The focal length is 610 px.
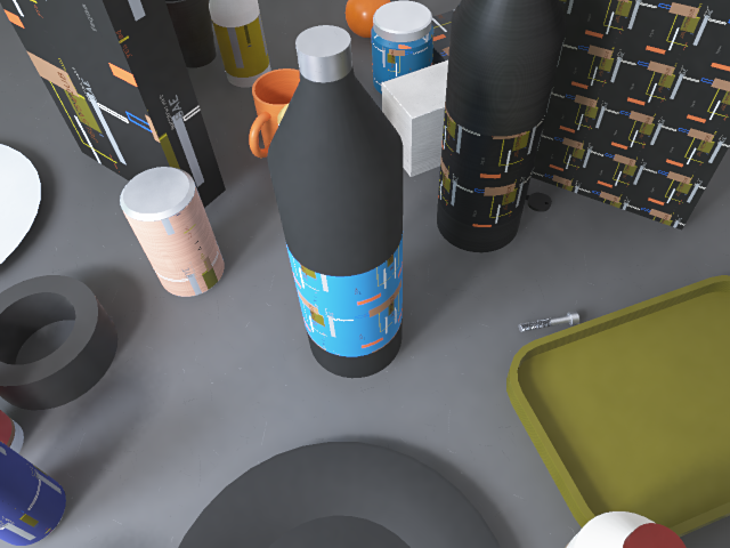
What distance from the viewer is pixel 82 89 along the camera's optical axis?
2.031 feet

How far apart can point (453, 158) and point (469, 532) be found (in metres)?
0.314

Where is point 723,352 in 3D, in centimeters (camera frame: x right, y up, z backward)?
(32.3, -7.0, -54.9)

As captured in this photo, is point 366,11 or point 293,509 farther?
point 366,11

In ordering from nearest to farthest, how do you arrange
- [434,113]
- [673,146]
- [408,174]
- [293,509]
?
[293,509] → [673,146] → [434,113] → [408,174]

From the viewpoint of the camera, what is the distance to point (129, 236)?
668 millimetres

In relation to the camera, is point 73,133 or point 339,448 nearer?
point 339,448

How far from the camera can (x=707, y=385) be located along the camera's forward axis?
53.1 centimetres

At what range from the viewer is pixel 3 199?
70.2 cm

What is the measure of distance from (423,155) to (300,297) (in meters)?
0.274

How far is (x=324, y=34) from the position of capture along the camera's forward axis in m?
0.334

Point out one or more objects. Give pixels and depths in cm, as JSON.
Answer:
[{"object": "bolt", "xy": [551, 322], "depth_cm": 56.9}, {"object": "key", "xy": [538, 202], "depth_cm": 66.7}, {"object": "jar", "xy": [400, 40], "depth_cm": 71.7}]

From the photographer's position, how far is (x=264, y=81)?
709 millimetres

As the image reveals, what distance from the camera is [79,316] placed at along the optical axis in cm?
54.9

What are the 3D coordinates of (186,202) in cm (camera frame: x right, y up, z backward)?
(-15.5, 6.2, -53.0)

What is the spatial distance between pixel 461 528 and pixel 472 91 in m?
0.337

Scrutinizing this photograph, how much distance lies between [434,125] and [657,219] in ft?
0.843

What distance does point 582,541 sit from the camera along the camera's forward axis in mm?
363
